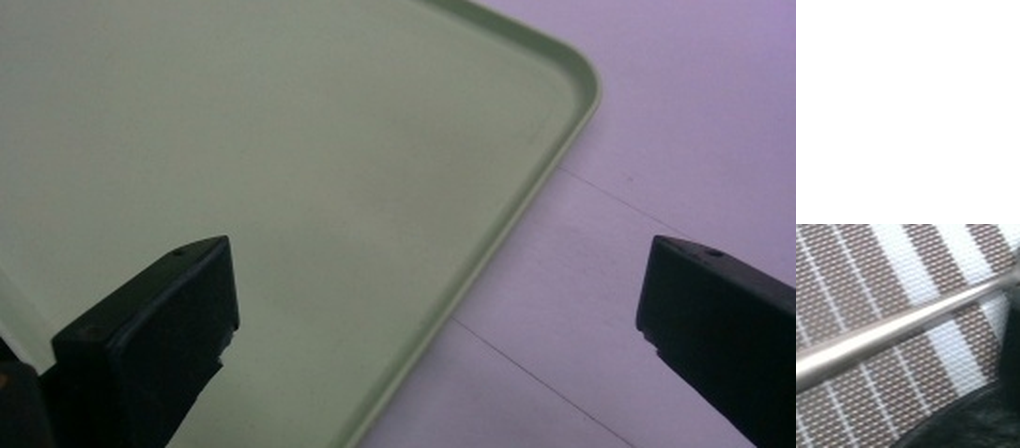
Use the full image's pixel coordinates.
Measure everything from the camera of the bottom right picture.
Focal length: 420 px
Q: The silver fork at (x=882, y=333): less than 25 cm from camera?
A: yep
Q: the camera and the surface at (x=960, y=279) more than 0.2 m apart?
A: nope
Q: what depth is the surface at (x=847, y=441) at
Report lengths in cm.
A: 12.6 cm
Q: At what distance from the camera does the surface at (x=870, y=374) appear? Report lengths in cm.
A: 13.4 cm
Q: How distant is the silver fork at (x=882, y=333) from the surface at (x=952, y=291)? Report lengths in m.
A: 0.030 m
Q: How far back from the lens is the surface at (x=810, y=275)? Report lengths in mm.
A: 138 mm
